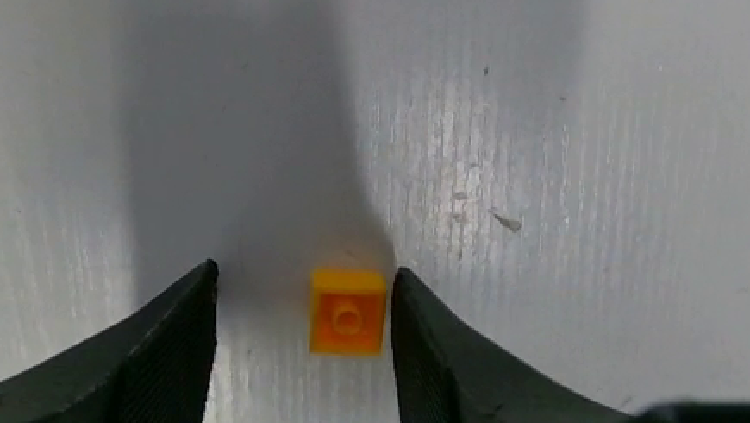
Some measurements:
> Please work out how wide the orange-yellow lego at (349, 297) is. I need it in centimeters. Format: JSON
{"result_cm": 1.6}
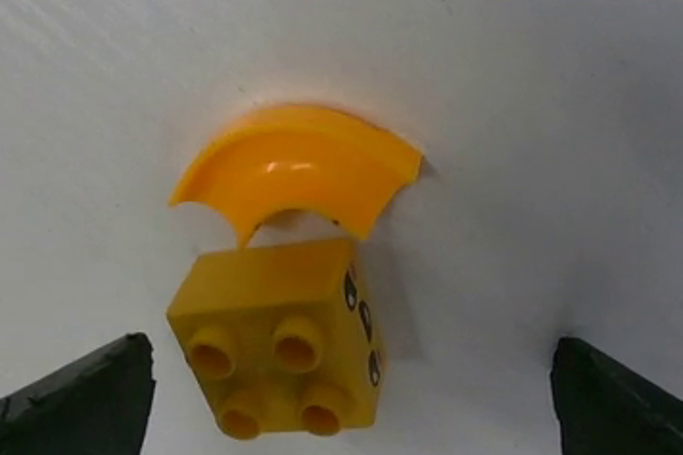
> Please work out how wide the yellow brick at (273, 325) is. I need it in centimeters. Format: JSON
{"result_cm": 3.7}
